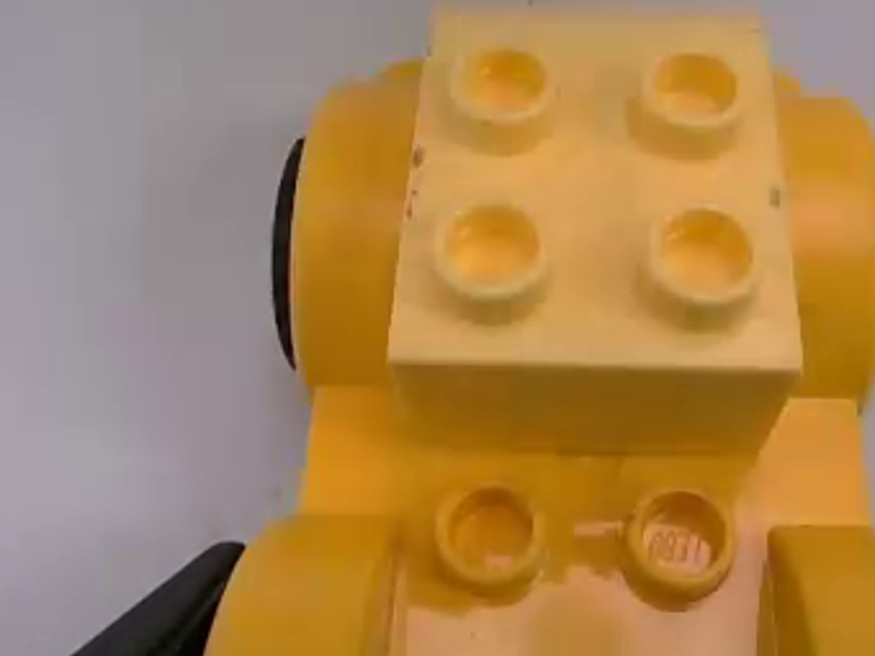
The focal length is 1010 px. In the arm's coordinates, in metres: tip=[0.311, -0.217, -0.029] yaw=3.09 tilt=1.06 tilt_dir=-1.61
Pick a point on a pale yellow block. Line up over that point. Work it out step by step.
Pale yellow block: pixel (593, 196)
Going straight down, the gripper lands at: (580, 595)
Error right in the image ≈ 0.002 m
Error up in the image ≈ 0.024 m
Image right, in the arm's axes = (cos(yaw), sin(yaw)) = (cos(3.09), sin(3.09)) = (-0.999, 0.052)
Image up, in the arm's axes = (-sin(yaw), cos(yaw)) = (-0.052, -0.999)
Move = error right · image right + error up · image up = 0.002 · (-0.999, 0.052) + 0.024 · (-0.052, -0.999) = (-0.003, -0.024) m
Goal = tip + move = (0.311, -0.217) + (-0.003, -0.024) = (0.308, -0.241) m
Length of the move = √((-0.003)² + (-0.024)²) = 0.024 m
Already lined up (within 0.02 m)? 0.024 ≥ 0.02, so no
